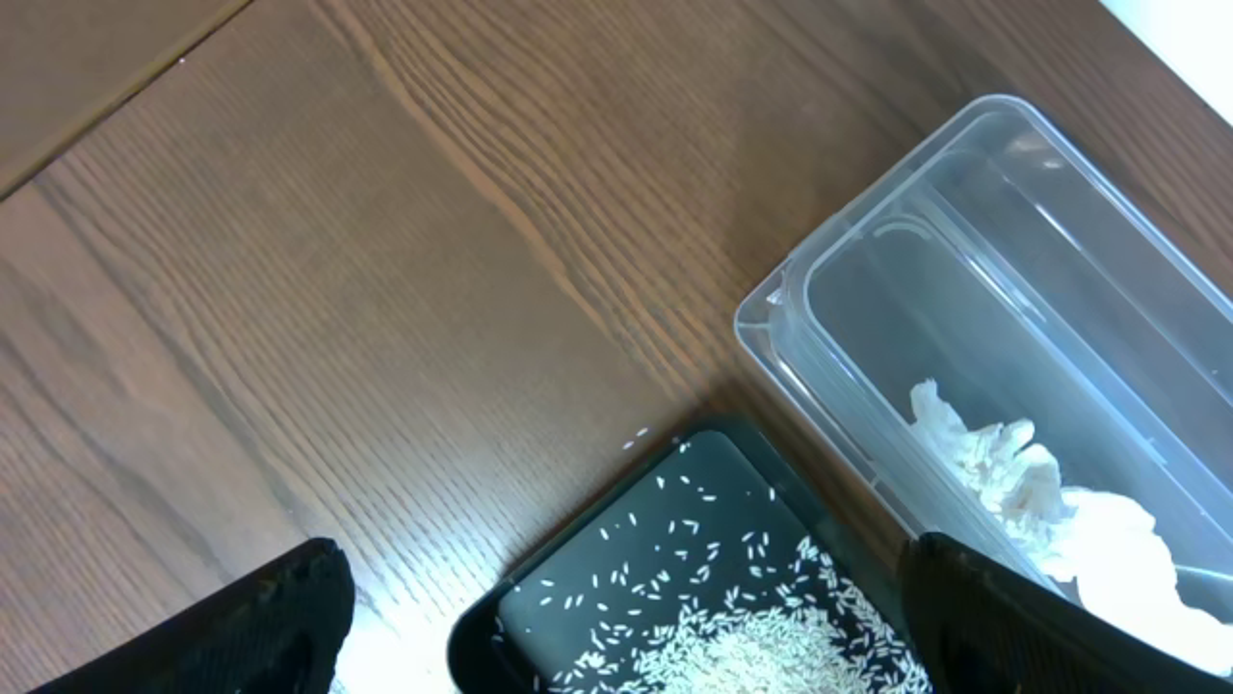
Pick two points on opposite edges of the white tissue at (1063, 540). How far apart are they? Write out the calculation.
Physical span ~ 4.9 cm
Edge pixels: (1041, 567), (1104, 492)
Span in the image = sqrt((1104 - 1041)**2 + (567 - 492)**2) = 98 px
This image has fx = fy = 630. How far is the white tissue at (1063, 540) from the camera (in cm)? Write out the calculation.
Depth = focal length * physical span / span in the image = 630 * 4.9 / 98 = 31.5 cm
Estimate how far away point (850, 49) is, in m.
0.374
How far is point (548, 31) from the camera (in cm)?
37.7
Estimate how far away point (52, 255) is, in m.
0.364
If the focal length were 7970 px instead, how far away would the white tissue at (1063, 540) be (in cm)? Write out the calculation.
Depth = focal length * physical span / span in the image = 7970 * 4.9 / 98 = 398.5 cm
